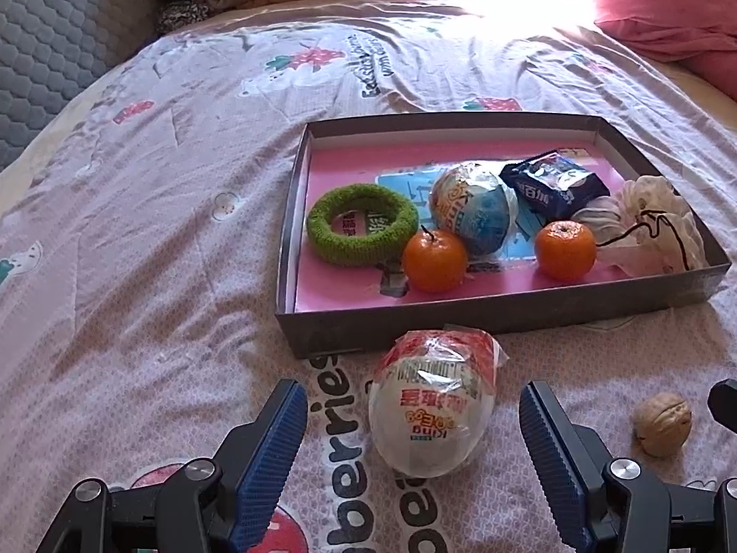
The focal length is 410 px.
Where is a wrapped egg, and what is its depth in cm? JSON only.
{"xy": [431, 402], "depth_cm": 15.5}
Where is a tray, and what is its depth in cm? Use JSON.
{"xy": [489, 317], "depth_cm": 22.1}
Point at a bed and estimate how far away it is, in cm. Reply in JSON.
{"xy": [88, 290], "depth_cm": 24.0}
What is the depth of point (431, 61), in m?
0.533
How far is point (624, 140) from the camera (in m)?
0.352
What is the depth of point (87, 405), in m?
0.180
